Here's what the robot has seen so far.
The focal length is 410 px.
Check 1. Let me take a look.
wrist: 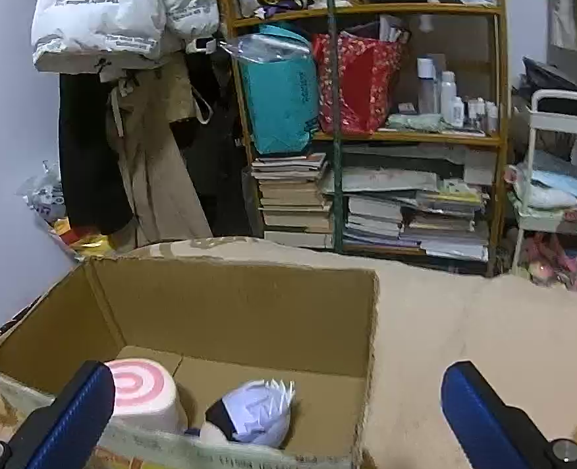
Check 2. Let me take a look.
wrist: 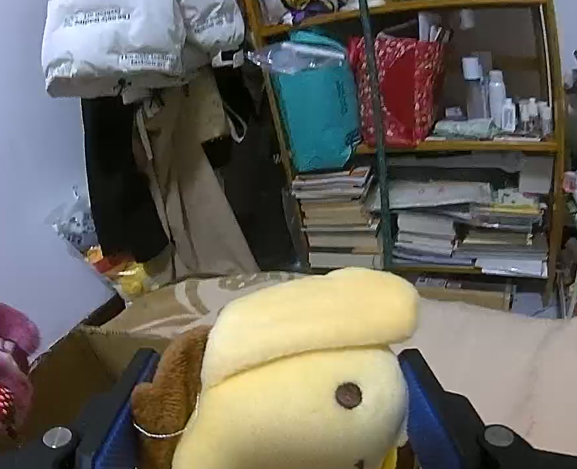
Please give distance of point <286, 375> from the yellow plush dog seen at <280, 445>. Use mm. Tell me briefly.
About 16mm, straight-line.
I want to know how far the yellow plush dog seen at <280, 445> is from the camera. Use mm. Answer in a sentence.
The yellow plush dog seen at <280, 445> sits about 78mm away.
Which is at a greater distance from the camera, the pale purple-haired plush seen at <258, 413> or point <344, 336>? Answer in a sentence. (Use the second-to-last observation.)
I'd go with point <344, 336>.
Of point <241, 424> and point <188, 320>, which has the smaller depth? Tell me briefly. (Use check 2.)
Should be point <241, 424>.
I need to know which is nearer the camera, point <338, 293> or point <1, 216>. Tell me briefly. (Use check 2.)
Should be point <338, 293>.
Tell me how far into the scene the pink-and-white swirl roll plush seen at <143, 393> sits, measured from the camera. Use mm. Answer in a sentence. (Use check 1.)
The pink-and-white swirl roll plush seen at <143, 393> sits about 256mm away.
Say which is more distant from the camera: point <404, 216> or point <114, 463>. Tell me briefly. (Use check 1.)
Farther: point <404, 216>
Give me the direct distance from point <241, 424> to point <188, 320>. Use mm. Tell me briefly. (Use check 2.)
Somewhere around 423mm.
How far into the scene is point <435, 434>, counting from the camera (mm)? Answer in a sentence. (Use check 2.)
It's about 77mm away.
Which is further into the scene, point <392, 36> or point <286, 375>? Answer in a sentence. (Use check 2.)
Point <392, 36> is deeper.
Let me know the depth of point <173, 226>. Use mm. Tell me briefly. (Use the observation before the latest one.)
Somewhere near 1174mm.
